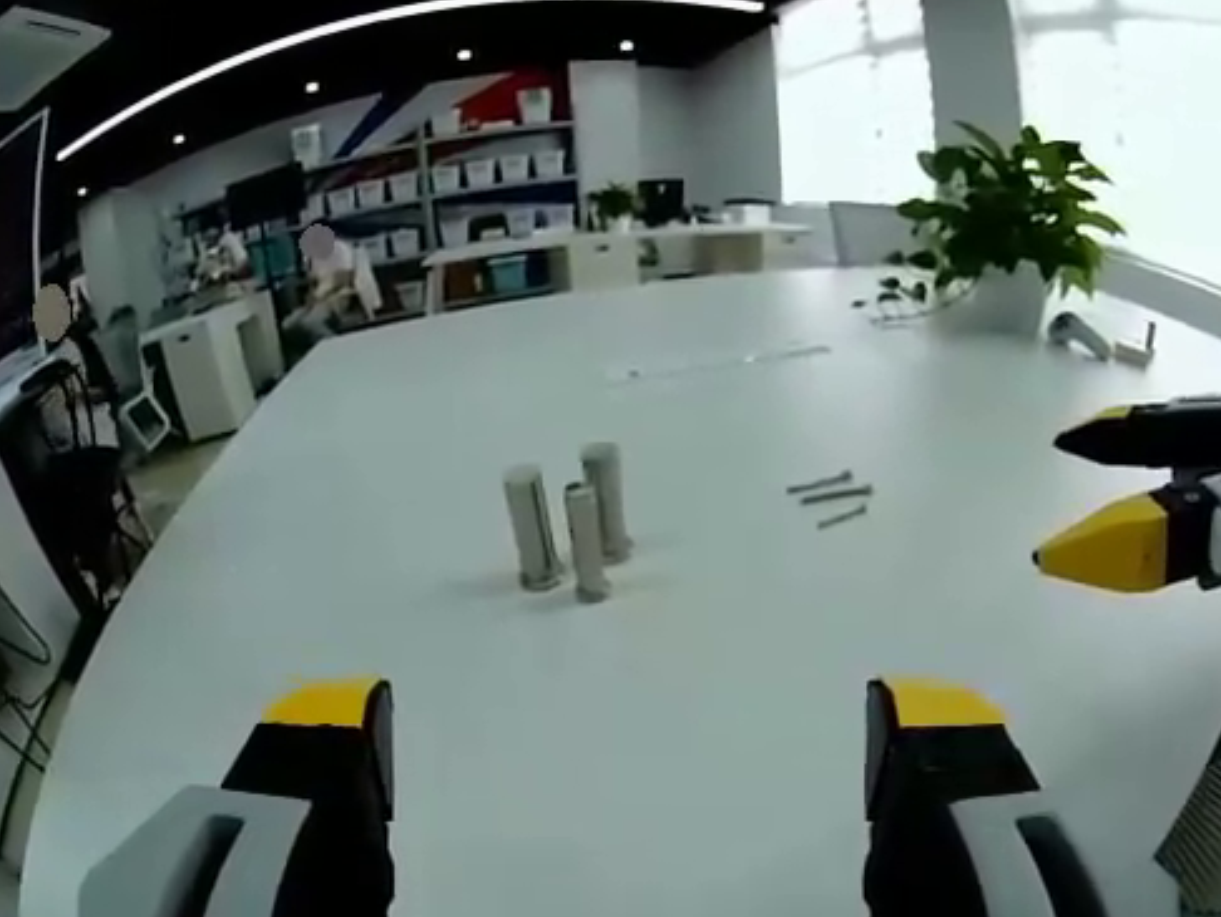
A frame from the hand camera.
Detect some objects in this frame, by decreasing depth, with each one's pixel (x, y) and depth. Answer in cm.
white storage bin: [548, 164]; 459.0 cm
white storage bin: [513, 169]; 451.3 cm
white storage bin: [478, 172]; 445.3 cm
white storage bin: [403, 187]; 437.3 cm
white storage bin: [533, 104]; 431.9 cm
green potted plant: [614, 207]; 314.2 cm
black monitor: [277, 194]; 297.1 cm
green potted plant: [1001, 227]; 61.1 cm
metal cylinder: [538, 561]; 27.1 cm
metal cylinder: [601, 461]; 26.8 cm
metal cylinder: [581, 501]; 24.3 cm

